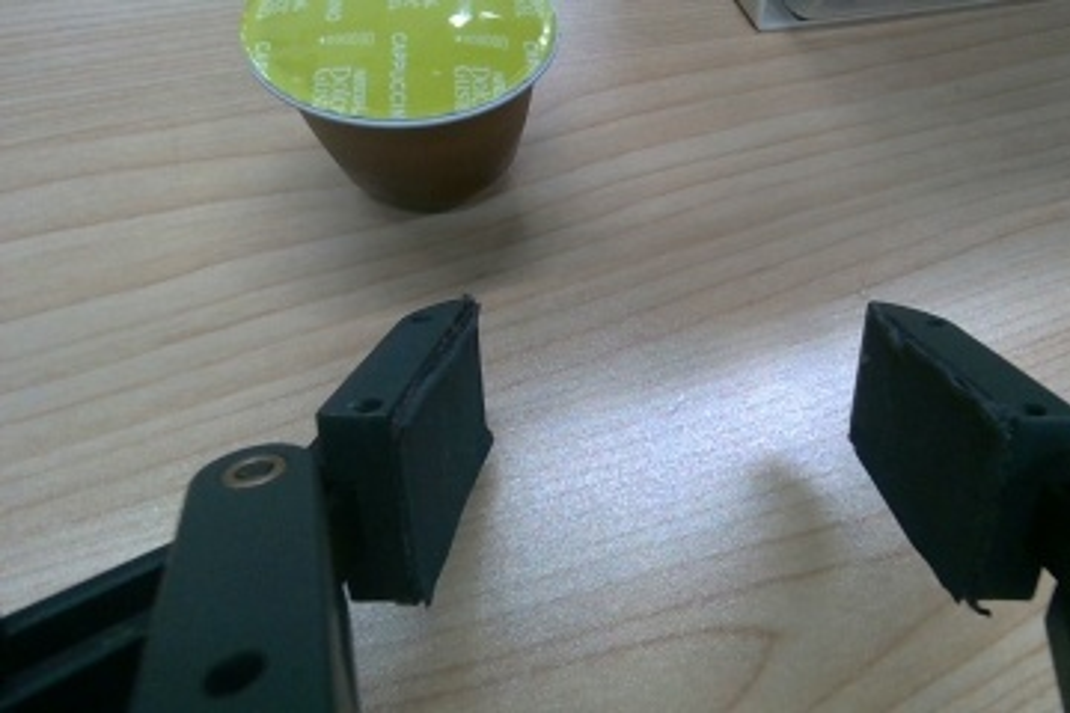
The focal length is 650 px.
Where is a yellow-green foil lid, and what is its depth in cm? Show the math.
Location: (370, 60)
Opposite edges: (251, 62), (548, 62)
Apparent size = 548 − 251 = 297 px
Actual size ≈ 4.8 cm
Distance = focal length × actual size ÷ apparent size = 650 × 4.8 ÷ 297 = 10.5 cm
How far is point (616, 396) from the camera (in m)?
0.120
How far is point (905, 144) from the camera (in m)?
0.164
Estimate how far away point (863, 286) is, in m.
0.139
